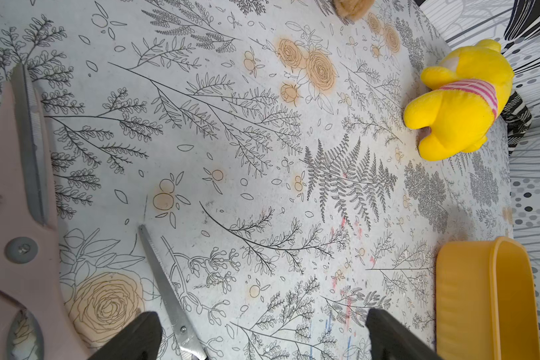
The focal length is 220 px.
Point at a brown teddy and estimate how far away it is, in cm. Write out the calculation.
Position in the image: (356, 7)
Opposite edges: (335, 6), (370, 6)
Apparent size = 370 − 335 = 35 px
Physical size ≈ 3.7 cm
Depth = focal length × physical size / apparent size = 220 × 3.7 / 35 = 23.3 cm
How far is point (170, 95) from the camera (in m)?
0.159
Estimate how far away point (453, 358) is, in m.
0.275
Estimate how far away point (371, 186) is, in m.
0.265
